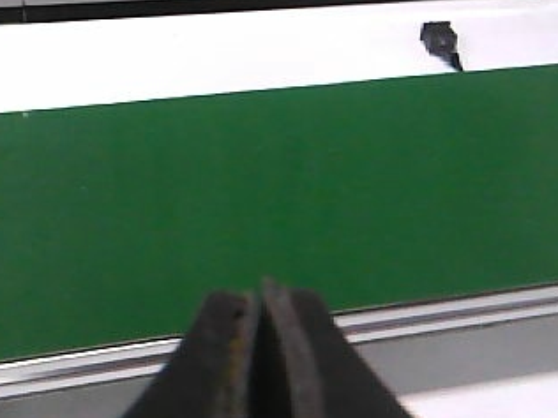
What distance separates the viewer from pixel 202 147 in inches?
16.81

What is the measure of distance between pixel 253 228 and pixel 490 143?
0.453 ft

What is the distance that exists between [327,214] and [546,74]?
0.174 meters

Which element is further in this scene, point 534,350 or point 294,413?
point 534,350

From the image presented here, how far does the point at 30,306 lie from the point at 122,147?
101mm

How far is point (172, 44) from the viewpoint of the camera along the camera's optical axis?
1.971 ft

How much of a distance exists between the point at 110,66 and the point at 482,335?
29.9 cm

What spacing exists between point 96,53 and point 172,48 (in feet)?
0.172

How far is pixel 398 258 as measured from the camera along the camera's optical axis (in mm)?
387

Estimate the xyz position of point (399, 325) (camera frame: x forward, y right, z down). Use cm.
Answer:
(37.7, 5.2, 5.0)

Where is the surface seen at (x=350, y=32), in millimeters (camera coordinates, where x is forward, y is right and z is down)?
(630, 53, -130)

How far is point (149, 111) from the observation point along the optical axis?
0.441m

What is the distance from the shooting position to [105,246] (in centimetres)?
37.8

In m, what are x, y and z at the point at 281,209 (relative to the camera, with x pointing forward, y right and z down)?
(0.402, 0.001, 0.000)

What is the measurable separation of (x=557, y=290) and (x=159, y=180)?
18.5 centimetres

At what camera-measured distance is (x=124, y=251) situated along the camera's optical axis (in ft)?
1.237

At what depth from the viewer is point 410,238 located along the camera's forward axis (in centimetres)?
39.6

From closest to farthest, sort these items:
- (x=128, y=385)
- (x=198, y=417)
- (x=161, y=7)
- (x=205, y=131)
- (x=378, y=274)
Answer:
1. (x=198, y=417)
2. (x=378, y=274)
3. (x=128, y=385)
4. (x=205, y=131)
5. (x=161, y=7)

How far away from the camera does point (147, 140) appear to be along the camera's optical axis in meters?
0.427

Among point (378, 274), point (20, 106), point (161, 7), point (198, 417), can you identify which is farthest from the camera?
point (161, 7)

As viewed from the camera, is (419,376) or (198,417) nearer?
(198,417)

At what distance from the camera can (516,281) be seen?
38.3 cm
